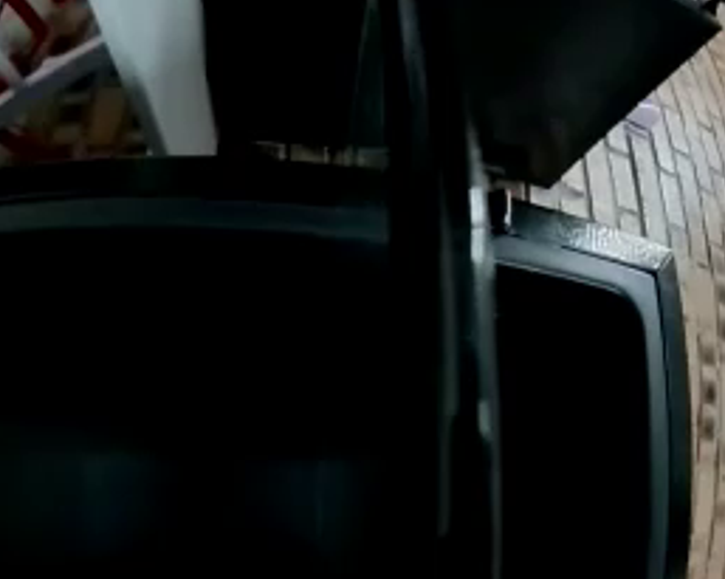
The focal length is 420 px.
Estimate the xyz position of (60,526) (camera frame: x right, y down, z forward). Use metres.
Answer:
(-0.315, 0.218, 0.327)

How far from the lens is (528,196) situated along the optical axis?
68.7 centimetres

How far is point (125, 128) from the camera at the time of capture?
610 mm

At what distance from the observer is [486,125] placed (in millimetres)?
574

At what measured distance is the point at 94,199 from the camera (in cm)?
15.1

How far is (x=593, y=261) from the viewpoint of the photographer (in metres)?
0.196

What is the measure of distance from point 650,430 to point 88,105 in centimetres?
79.1

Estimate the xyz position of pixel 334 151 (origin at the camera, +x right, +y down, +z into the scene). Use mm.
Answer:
(-38, -199, 641)

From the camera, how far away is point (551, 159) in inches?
24.08

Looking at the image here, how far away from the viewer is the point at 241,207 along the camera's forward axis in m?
0.158

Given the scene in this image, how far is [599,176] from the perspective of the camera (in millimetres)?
742

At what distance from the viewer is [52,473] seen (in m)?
0.345

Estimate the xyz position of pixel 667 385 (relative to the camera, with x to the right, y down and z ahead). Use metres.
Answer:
(0.146, 0.035, 0.180)

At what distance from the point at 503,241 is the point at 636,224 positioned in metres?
0.691

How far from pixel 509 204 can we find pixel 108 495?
42.6 cm

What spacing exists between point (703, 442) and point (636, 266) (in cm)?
67.6
